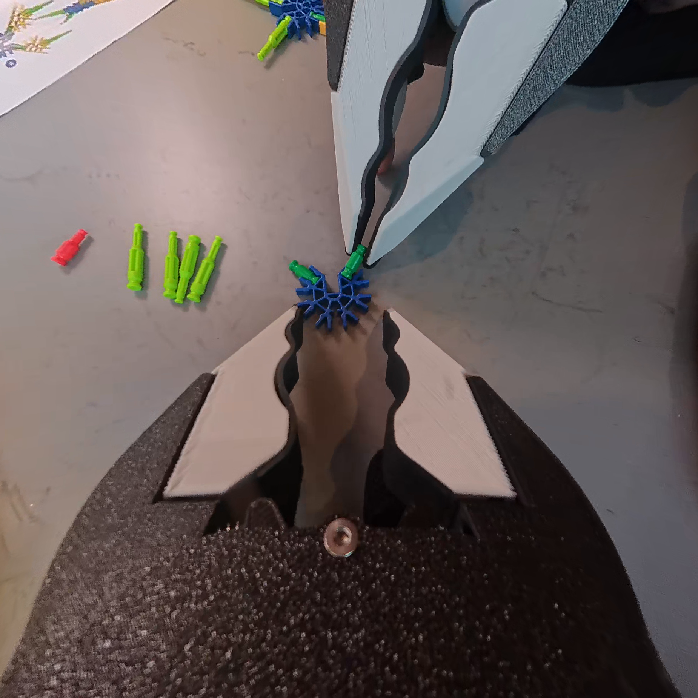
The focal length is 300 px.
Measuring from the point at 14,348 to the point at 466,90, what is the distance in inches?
8.96

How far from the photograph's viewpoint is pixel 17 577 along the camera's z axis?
0.126 m

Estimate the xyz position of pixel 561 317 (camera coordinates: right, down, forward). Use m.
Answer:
(0.109, -0.016, 0.157)

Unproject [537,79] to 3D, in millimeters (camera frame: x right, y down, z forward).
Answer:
(60, -86, 96)

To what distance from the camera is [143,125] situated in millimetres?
181

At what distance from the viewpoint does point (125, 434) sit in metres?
0.140

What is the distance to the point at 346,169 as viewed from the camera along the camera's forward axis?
0.128 meters

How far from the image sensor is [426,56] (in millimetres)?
138

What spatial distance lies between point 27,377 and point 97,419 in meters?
0.042

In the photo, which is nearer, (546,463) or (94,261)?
(546,463)

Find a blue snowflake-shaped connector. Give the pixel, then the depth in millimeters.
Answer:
[334, 299], 152 millimeters

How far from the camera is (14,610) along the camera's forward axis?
0.405 ft

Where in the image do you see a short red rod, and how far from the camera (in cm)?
[69,248], 15.6 cm

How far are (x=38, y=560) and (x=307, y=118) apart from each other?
0.259 meters

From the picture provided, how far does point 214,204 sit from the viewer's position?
0.556 feet

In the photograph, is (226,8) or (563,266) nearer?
(563,266)

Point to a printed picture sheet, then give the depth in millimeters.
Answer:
(44, 41), 194 millimeters

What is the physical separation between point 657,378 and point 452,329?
0.101 meters

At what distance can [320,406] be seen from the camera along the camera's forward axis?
145 millimetres

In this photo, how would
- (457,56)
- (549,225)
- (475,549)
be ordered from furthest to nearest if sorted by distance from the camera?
(549,225) → (457,56) → (475,549)
